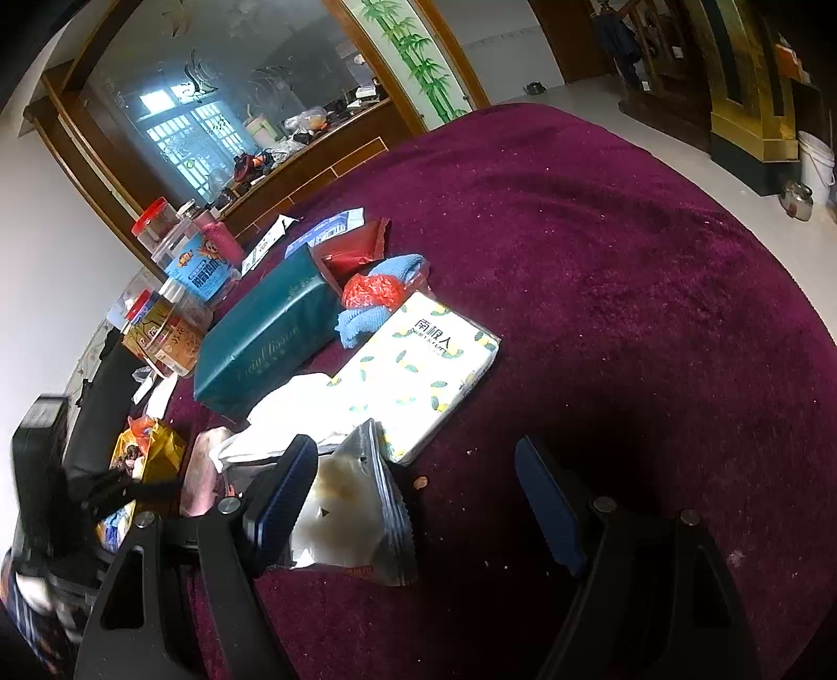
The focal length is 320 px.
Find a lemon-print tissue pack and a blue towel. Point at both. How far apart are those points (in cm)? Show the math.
Lemon-print tissue pack: at (414, 371), depth ≈ 14.0 cm
Blue towel: at (361, 319), depth ≈ 20.4 cm
Difference across the image ≈ 4.5 cm
Depth difference = 20.4 - 14.0 = 6.4 cm
Straight-line distance = √(difference across the image² + depth difference²) = √(4.5² + 6.4²) = 7.8 cm
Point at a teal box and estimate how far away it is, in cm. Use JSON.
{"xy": [254, 350], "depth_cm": 21.2}
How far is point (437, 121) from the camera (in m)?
0.994
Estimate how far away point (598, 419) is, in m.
0.118
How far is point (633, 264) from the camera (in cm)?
14.9
